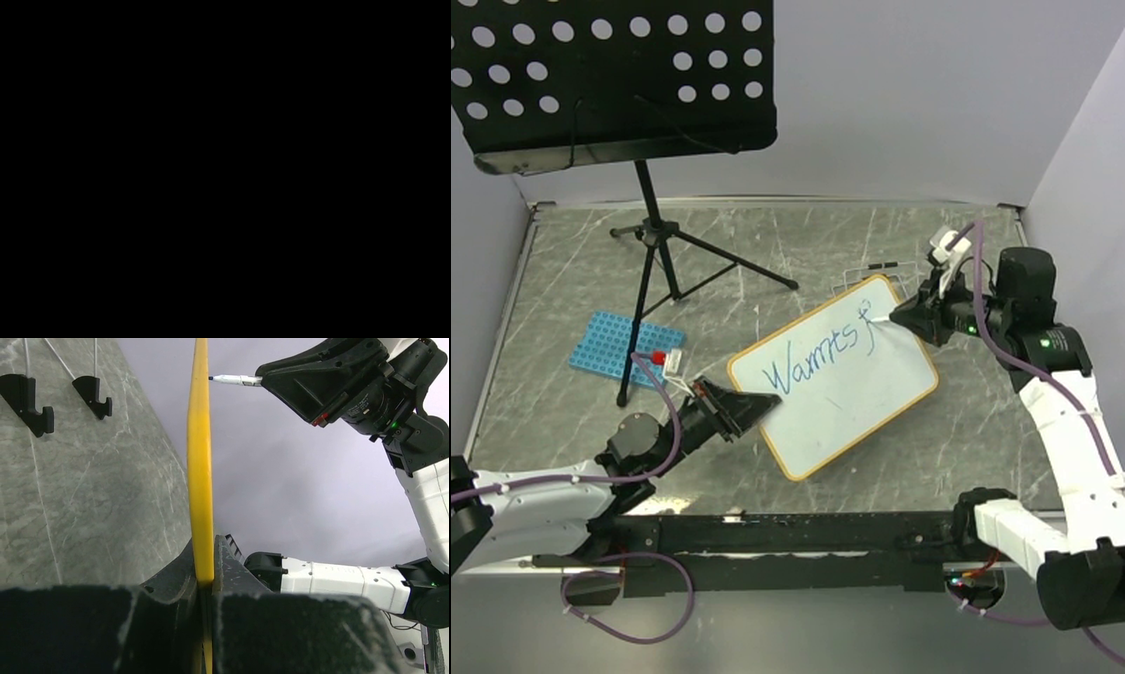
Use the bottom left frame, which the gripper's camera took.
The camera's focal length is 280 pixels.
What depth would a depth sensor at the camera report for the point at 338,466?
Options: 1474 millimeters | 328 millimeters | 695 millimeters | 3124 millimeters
695 millimeters
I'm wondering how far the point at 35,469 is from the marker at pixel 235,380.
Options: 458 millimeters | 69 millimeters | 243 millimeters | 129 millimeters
243 millimeters
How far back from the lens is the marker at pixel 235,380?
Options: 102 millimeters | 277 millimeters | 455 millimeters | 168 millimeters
277 millimeters
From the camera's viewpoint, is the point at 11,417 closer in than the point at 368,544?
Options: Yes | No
Yes
